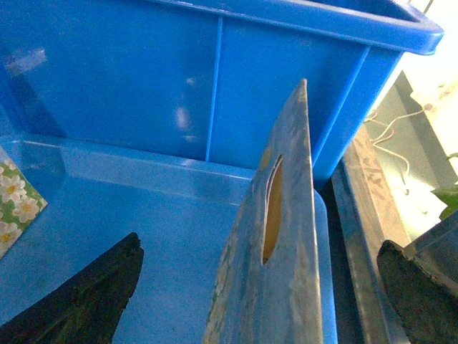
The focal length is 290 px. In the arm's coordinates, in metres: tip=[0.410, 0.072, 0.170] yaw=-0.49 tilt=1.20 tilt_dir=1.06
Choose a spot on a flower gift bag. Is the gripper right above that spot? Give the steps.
Flower gift bag: pixel (268, 266)
Going straight down, the gripper lands at: (258, 252)
Gap right in the image: about 0.002 m
Gap up in the image: about -0.009 m
Image right, in the arm's axes = (cos(yaw), sin(yaw)) = (cos(-0.49), sin(-0.49)) = (0.882, -0.471)
Image up, in the arm's axes = (-sin(yaw), cos(yaw)) = (0.471, 0.882)
Move = gap right * image right + gap up * image up = 0.002 * (0.882, -0.471) + (-0.009) * (0.471, 0.882) = (-0.002, -0.009) m
Goal = tip + move = (0.410, 0.072) + (-0.002, -0.009) = (0.408, 0.063) m
Length of the move = sqrt((-0.002)^2 + (-0.009)^2) = 0.009 m
Lined up (within 0.02 m)? 0.009 < 0.02, so yes
